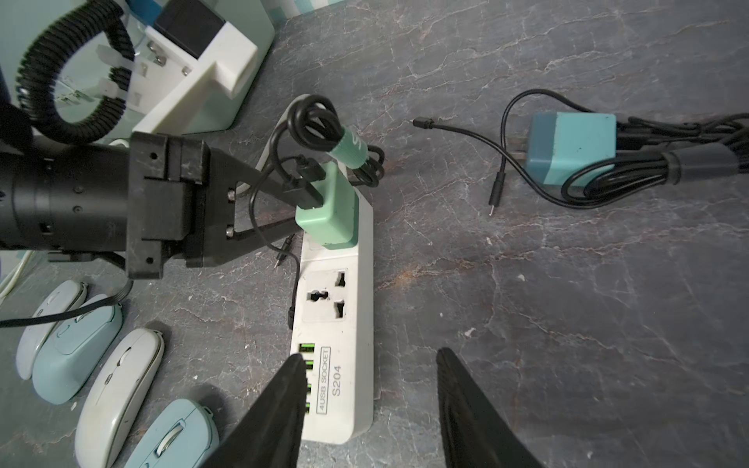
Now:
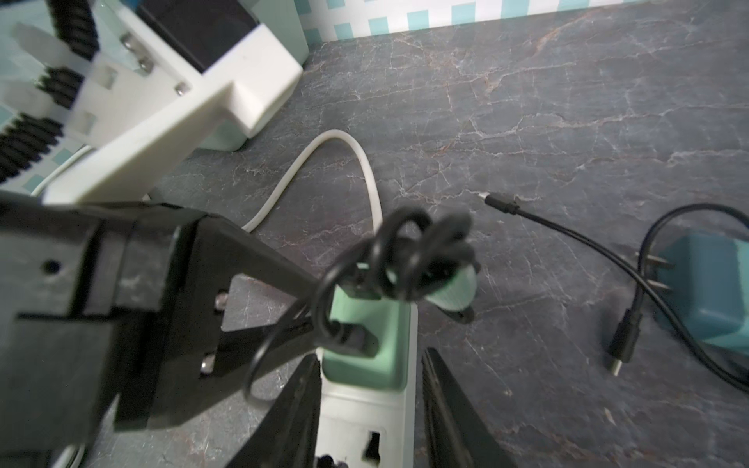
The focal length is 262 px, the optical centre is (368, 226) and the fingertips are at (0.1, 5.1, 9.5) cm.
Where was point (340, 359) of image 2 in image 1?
[308, 222]
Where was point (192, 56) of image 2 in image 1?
[189, 49]
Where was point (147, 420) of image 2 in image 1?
[202, 259]
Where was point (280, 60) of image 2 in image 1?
[242, 43]
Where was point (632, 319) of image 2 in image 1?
[499, 177]
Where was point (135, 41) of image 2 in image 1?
[155, 45]
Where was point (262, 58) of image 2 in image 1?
[230, 44]
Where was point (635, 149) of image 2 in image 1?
[524, 65]
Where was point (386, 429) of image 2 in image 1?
[348, 268]
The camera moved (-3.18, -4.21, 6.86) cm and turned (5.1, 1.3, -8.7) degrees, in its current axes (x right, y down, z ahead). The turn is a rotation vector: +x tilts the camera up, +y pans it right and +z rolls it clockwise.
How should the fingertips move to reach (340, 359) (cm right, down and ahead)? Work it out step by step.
In image 1: (308, 222)
Lens distortion: small
Without the rotation = (308, 222) rotated by (-5.1, -1.3, 8.7) degrees = (301, 236)
Disparity in y = 236 - 359 = -123 px
Pixels from centre = 236 - 226 = 10 px
Depth = (focal length * move down - pixels from centre * move ahead) / disparity = (262 * (-4.21) - 10 * 6.86) / (-123) = (-1103.02 - 68.6) / (-123) = -1171.62 / (-123) = 9.5 cm
Right of the camera ~ -1.0 cm
Down from the camera ~ 4.5 cm
From the fingertips = (right, down, depth) - fingertips = (-1.0, 4.5, 9.5) - (0.1, 5.1, 9.5) = (-1.1, -0.6, 0.0) cm
Would the fingertips close on that exact spot? yes
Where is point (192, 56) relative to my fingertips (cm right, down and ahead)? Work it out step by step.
In image 1: (189, 49)
Lens distortion: small, but non-square pixels can throw off triangulation
Depth by eye ~ 9.0 cm
Right of the camera ~ -6.1 cm
Down from the camera ~ -5.5 cm
From the fingertips = (right, down, depth) - fingertips = (-6.1, -5.5, 9.0) - (0.1, 5.1, 9.5) = (-6.2, -10.6, -0.5) cm
Would the fingertips close on that exact spot? no
